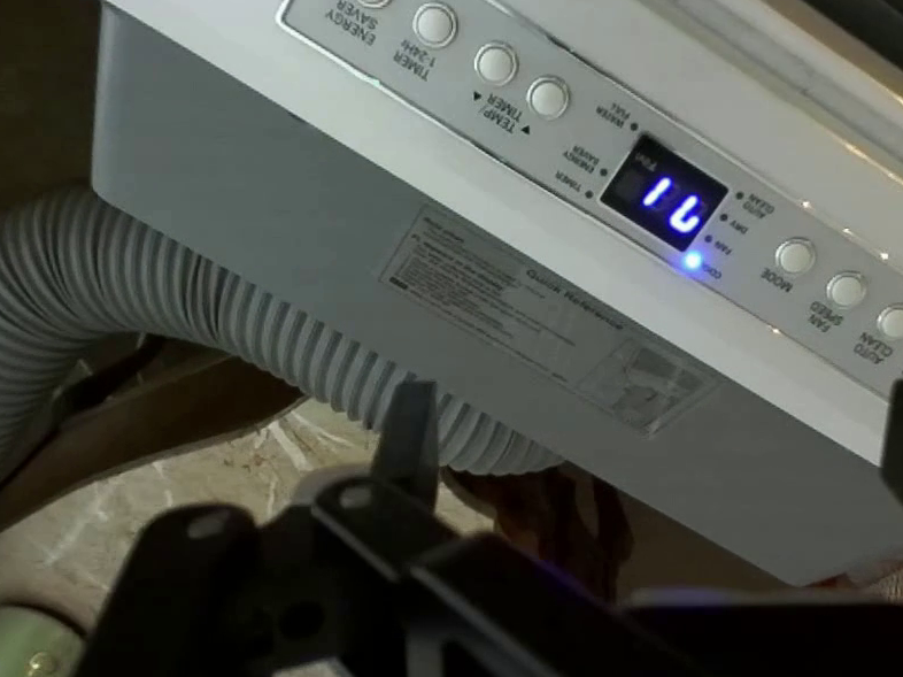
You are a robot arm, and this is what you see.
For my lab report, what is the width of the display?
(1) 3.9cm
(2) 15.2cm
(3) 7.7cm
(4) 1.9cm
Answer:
1
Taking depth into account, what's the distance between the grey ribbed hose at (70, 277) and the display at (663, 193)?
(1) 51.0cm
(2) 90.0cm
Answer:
1
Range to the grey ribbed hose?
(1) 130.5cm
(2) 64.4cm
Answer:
2
